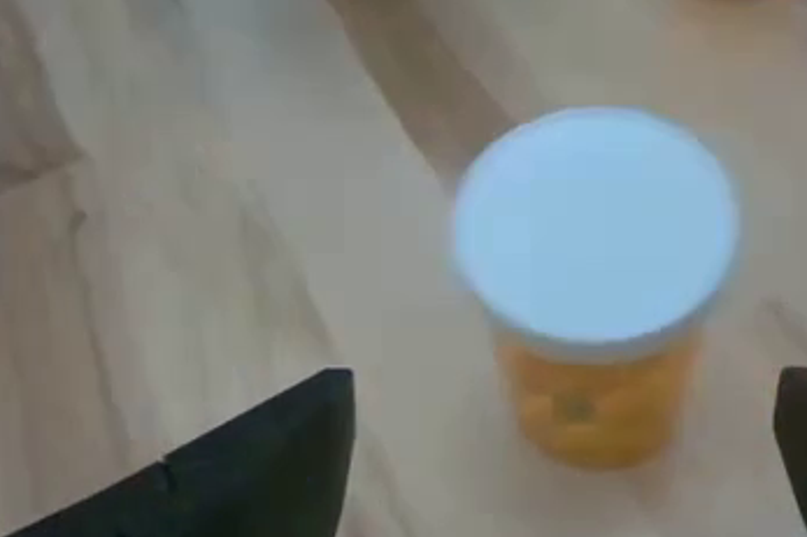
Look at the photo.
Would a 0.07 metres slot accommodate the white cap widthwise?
Yes.
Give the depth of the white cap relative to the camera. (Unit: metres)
0.117
